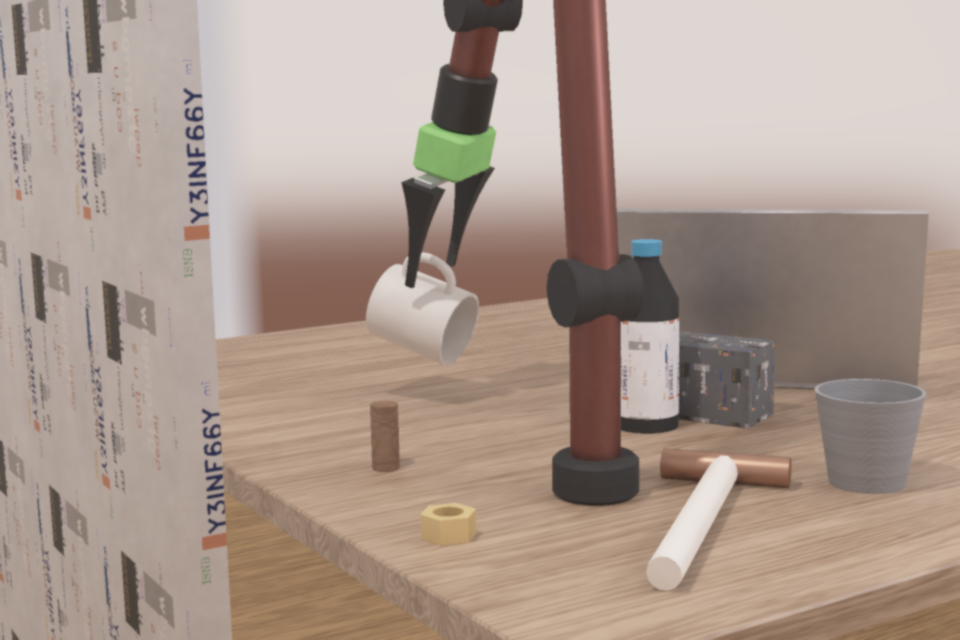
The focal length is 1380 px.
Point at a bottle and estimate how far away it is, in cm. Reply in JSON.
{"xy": [651, 350], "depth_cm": 135.5}
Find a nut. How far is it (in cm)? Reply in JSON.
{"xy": [448, 524], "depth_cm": 105.8}
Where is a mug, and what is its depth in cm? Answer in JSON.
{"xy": [423, 312], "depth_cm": 146.2}
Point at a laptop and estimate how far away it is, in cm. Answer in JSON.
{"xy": [798, 284], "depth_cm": 148.6}
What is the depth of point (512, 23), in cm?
135.9
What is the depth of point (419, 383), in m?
1.611
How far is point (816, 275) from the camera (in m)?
1.476
